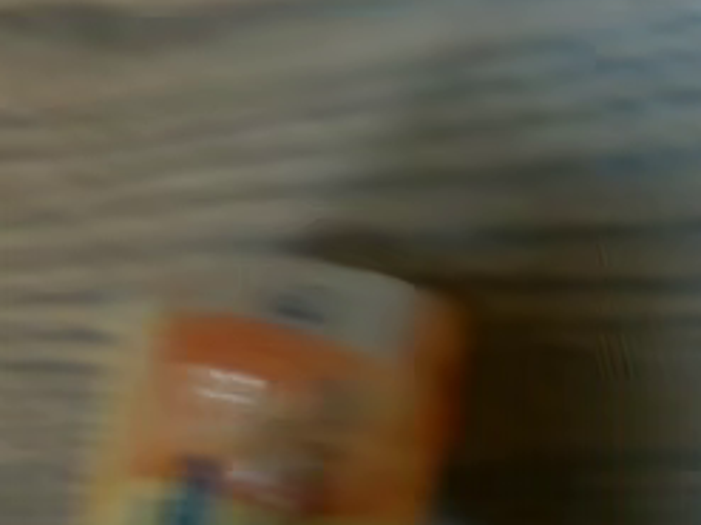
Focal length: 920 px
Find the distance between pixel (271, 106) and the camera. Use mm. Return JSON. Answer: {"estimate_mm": 121}
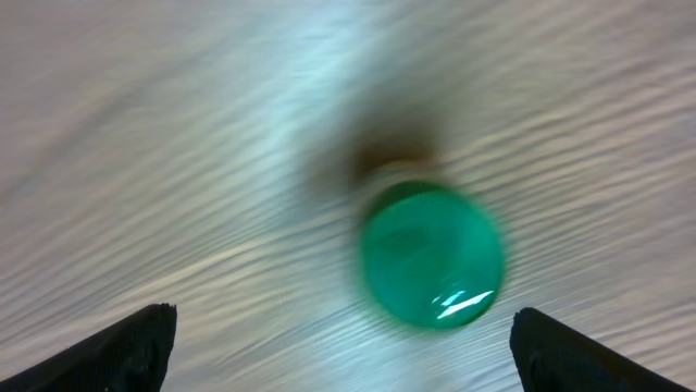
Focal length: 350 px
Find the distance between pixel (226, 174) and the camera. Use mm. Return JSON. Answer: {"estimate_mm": 229}
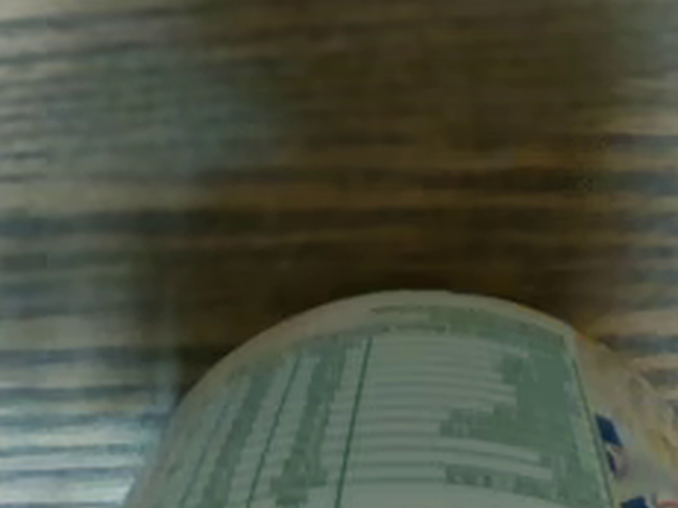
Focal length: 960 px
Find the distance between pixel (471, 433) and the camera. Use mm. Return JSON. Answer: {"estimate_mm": 76}
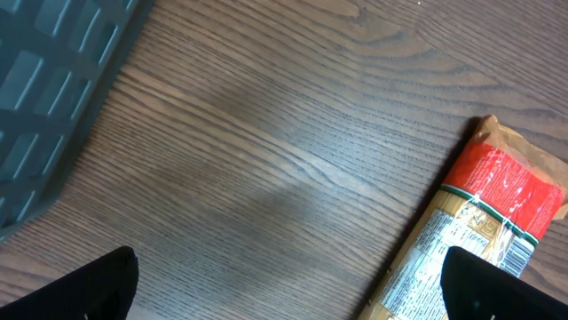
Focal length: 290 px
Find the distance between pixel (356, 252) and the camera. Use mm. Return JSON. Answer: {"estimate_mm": 228}
